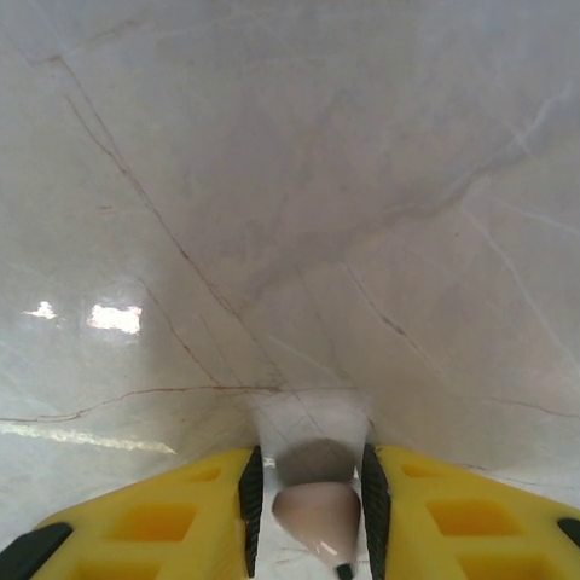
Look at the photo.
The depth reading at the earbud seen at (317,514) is 9 cm.
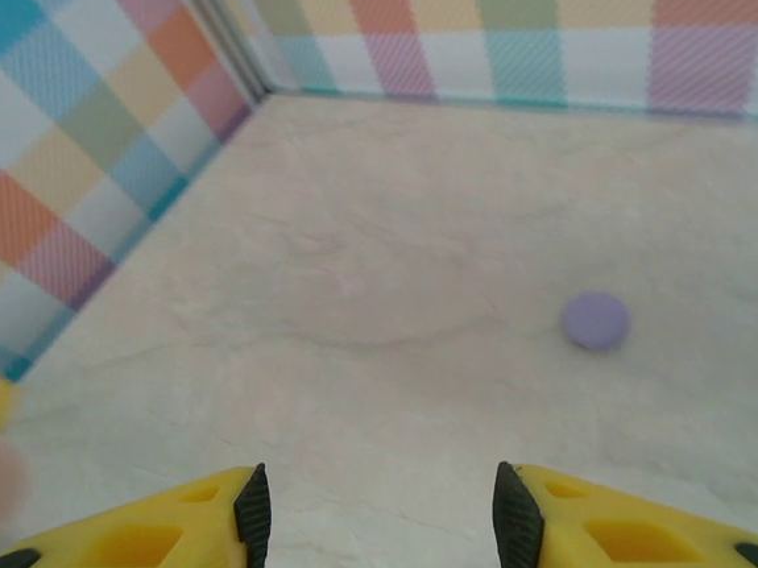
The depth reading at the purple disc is 40 cm.
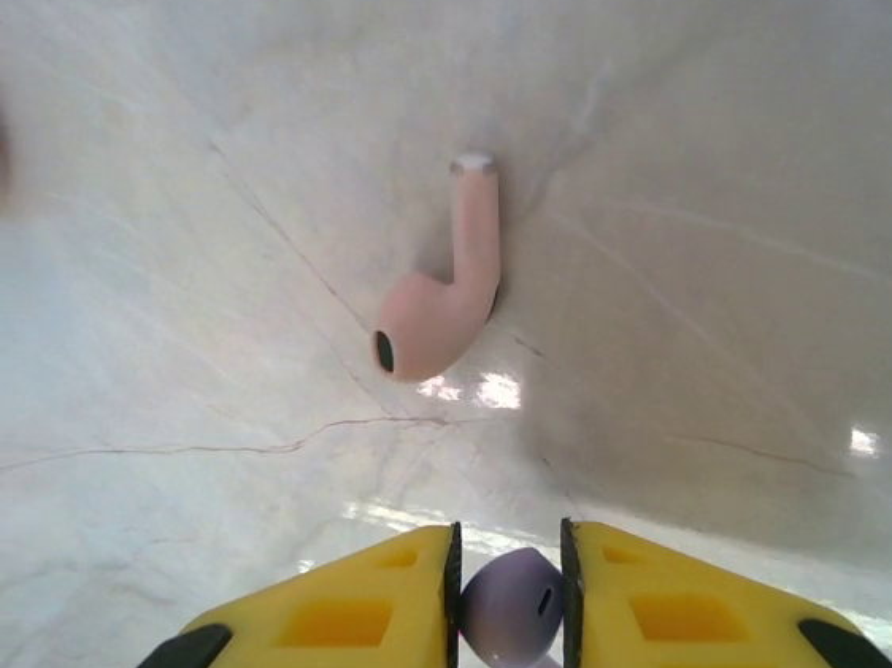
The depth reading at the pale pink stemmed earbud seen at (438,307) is 9 cm.
